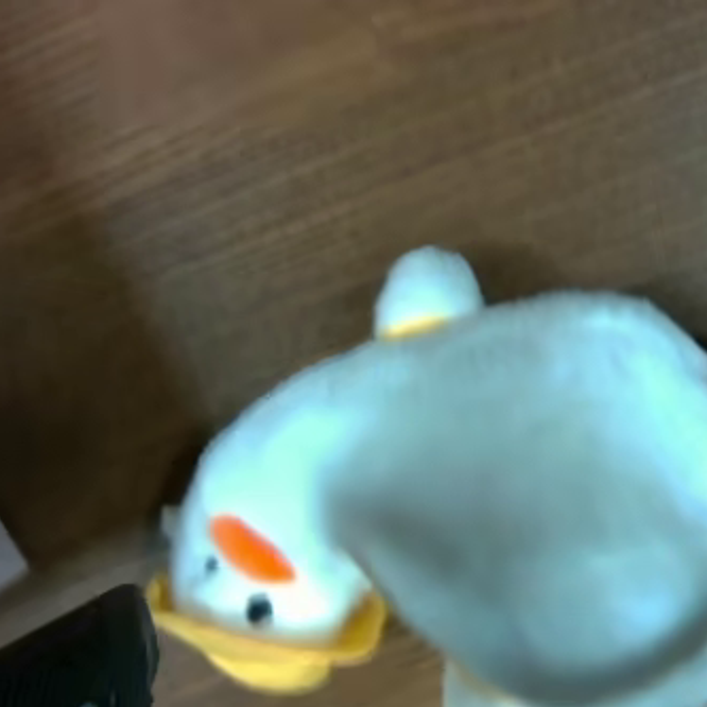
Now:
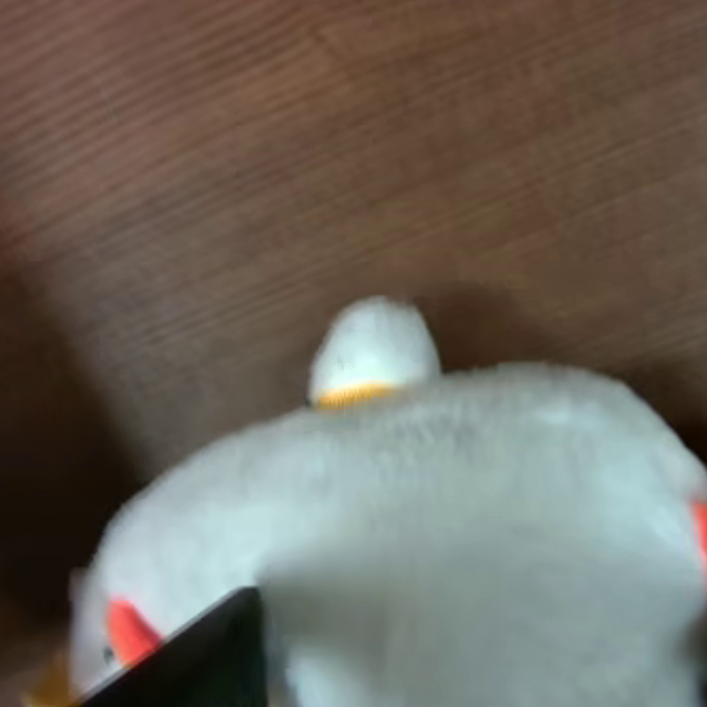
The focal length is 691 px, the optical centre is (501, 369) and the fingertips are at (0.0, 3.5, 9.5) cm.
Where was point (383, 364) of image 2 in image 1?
[439, 300]
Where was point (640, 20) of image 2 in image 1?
[645, 23]
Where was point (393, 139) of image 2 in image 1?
[430, 116]
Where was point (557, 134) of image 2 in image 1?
[572, 119]
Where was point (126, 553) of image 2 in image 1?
[225, 474]
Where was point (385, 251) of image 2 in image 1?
[420, 212]
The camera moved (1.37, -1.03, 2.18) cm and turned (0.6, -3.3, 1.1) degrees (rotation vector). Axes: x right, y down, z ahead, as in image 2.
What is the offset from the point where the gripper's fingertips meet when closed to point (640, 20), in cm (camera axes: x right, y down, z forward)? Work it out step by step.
Match in image 1: (645, 23)
Lens distortion: small
With the camera's turn undone = (645, 23) rotated by (-0.6, 3.3, -1.1) degrees = (680, 24)
Shift in x = 680 - 640 = 40 px
Pixels from centre = 680 - 501 = 179 px
Depth = (focal length · move right - pixels from centre · move ahead) / shift = (691 · 1.37 - 179 · 2.18) / 40 = (946.67 - 390.22) / 40 = 556.45 / 40 = 13.9 cm
Right of the camera = (x - centre x) · depth / focal length = (640 - 501) · 13.9 / 691 = 2.8 cm
Down from the camera = (y - centre y) · depth / focal length = (20 - 369) · 13.9 / 691 = -7.0 cm
Offset = (right, down, depth) - fingertips = (2.8, -7.0, 13.9) - (0.0, 3.5, 9.5) = (2.8, -10.5, 4.4) cm
If I closed now, would that point be between the fingertips? no
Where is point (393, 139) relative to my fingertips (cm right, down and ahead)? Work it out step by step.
Match in image 1: (430, 116)
Lens distortion: small
With the camera's turn undone = (430, 116) rotated by (-0.6, 3.3, -1.1) degrees = (465, 126)
Shift in x = 465 - 393 = 72 px
Pixels from centre = 465 - 501 = -36 px
Depth = (focal length · move right - pixels from centre · move ahead) / shift = (691 · 1.37 - (-36) · 2.18) / 72 = (946.67 - (-78.48)) / 72 = 1025.15 / 72 = 14.2 cm
Right of the camera = (x - centre x) · depth / focal length = (393 - 501) · 14.2 / 691 = -2.2 cm
Down from the camera = (y - centre y) · depth / focal length = (139 - 369) · 14.2 / 691 = -4.7 cm
Offset = (right, down, depth) - fingertips = (-2.2, -4.7, 14.2) - (0.0, 3.5, 9.5) = (-2.2, -8.2, 4.7) cm
If I closed now, would that point be between the fingertips? no
